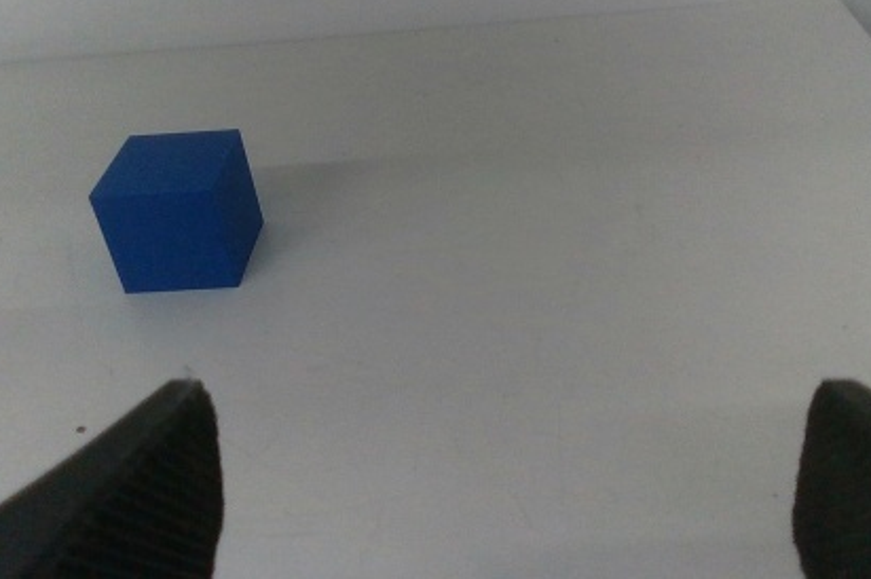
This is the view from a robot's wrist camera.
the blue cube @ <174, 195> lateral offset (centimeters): left 12
